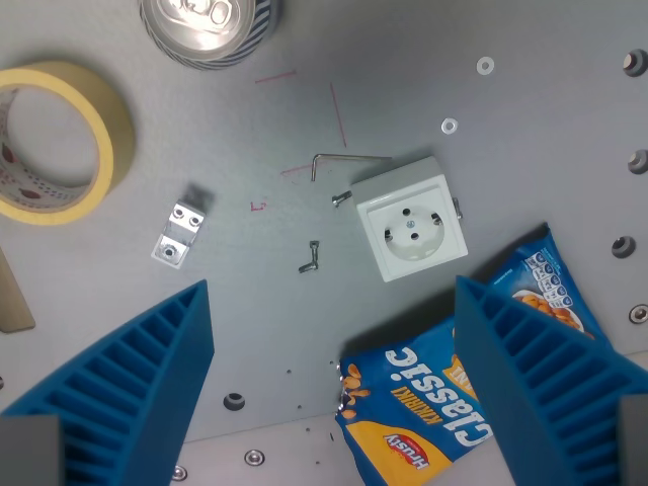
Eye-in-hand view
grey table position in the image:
[252, 334]
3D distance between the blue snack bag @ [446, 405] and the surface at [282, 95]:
26.6 cm
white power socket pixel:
[411, 229]
